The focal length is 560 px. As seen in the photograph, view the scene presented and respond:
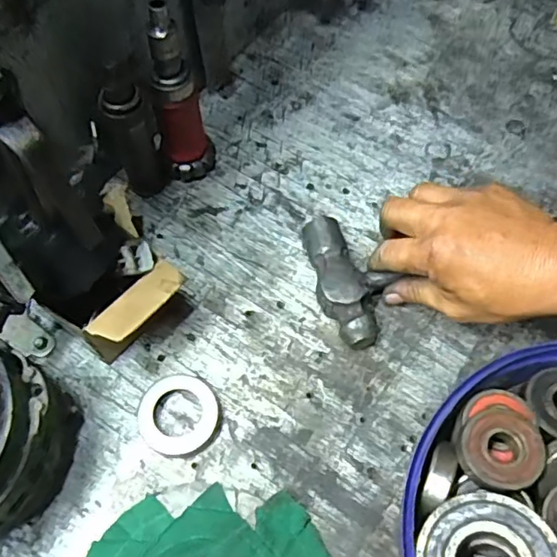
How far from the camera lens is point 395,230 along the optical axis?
16.37 inches

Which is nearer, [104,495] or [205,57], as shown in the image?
[104,495]

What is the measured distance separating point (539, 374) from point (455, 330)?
3.40 inches

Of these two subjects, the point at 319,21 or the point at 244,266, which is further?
the point at 319,21

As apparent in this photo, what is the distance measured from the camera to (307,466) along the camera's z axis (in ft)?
1.287

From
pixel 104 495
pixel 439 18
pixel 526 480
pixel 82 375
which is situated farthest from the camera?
pixel 439 18

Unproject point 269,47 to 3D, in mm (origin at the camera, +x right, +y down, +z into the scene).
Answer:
(-9, -235, 584)

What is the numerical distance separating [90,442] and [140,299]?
11.5 cm

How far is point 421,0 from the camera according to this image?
0.619 meters

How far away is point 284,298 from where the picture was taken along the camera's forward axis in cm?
45.4

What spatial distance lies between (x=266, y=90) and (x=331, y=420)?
0.332 metres

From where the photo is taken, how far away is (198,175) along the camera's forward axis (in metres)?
0.505

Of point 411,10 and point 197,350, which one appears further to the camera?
point 411,10

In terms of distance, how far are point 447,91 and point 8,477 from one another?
499 millimetres

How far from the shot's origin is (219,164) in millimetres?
515

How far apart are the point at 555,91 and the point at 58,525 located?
0.577 meters

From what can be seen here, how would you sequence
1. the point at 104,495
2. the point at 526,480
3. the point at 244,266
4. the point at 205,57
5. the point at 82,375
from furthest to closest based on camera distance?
1. the point at 205,57
2. the point at 244,266
3. the point at 82,375
4. the point at 104,495
5. the point at 526,480

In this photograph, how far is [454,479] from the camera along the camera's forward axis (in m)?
0.321

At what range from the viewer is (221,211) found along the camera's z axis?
1.618 feet

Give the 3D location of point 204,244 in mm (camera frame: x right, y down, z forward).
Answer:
(-63, -29, 477)

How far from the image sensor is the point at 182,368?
0.426 metres

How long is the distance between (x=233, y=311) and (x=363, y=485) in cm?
16.5

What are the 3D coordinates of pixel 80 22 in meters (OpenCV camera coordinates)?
(-0.135, -0.174, 0.388)
